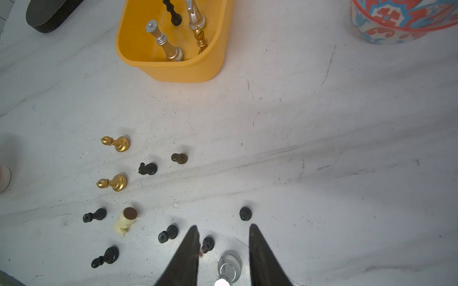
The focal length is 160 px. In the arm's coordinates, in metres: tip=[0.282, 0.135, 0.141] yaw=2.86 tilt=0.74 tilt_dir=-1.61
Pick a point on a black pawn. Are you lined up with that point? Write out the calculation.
Black pawn: pixel (207, 243)
Where the gripper would land, going straight down: (243, 208)
Error right in the image ≈ -0.048 m
Error up in the image ≈ -0.041 m
Image right, in the arm's axes = (cos(yaw), sin(yaw)) = (cos(2.86), sin(2.86)) = (-0.961, 0.278)
Image up, in the arm's axes = (-sin(yaw), cos(yaw)) = (-0.278, -0.961)
Move = error right × image right + error up × image up = -0.048 × (-0.961, 0.278) + (-0.041) × (-0.278, -0.961) = (0.058, 0.026) m
New position = tip + move = (0.282, 0.135) + (0.058, 0.026) = (0.340, 0.161) m
Distance to move = √(0.058² + 0.026²) = 0.064 m
Lined up (within 0.02 m)? 0.064 ≥ 0.02, so no
